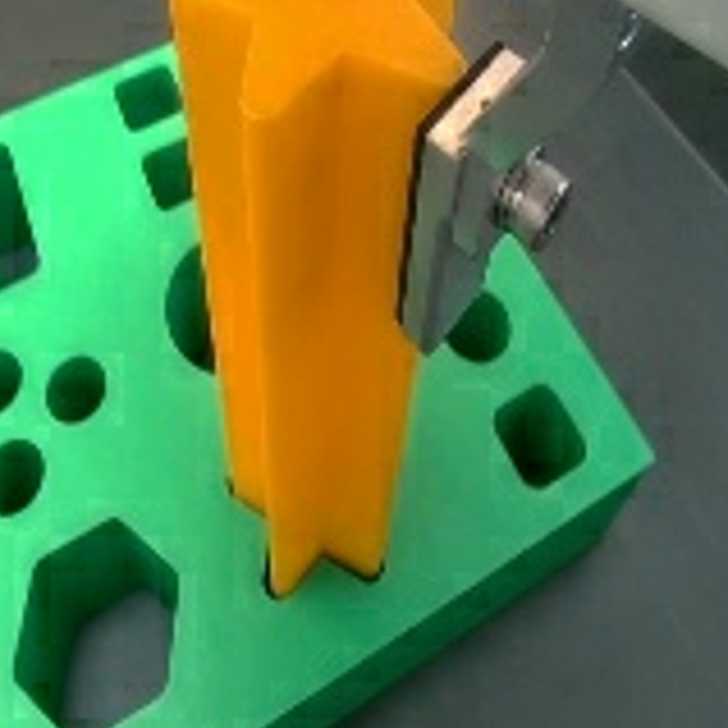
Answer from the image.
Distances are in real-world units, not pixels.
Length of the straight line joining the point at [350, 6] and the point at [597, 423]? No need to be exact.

Close to 7 in.

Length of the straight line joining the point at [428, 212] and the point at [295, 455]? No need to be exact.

Close to 3 in.

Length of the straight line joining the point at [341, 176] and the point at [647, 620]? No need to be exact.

Close to 8 in.

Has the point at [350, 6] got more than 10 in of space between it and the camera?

no

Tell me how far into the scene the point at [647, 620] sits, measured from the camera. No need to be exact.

Estimated at 11 in.

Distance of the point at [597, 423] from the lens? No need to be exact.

Its depth is about 10 in.

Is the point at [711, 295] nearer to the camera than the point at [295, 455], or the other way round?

The point at [295, 455].

